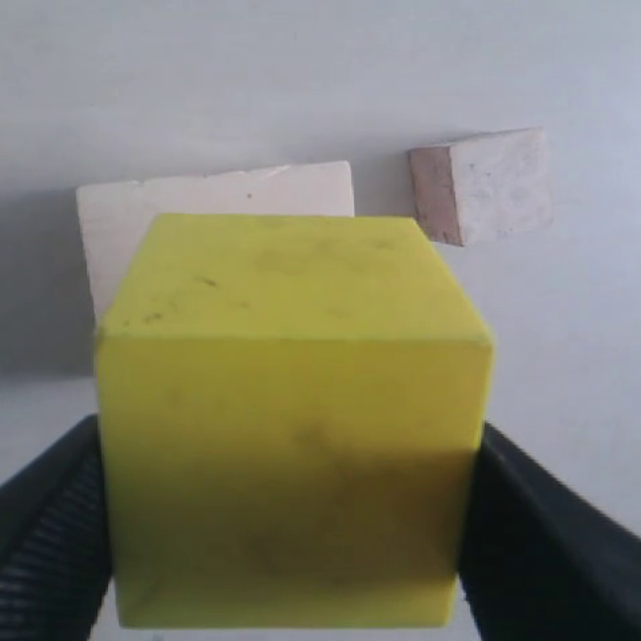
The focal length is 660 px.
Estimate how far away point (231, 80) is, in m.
0.262
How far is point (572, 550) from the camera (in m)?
0.077
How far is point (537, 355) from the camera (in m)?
0.310
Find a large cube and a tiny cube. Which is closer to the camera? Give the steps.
Large cube: at (294, 363), depth: about 9.5 cm
Tiny cube: at (481, 186), depth: about 24.9 cm
Comparison: 9.5 < 24.9
Answer: large cube
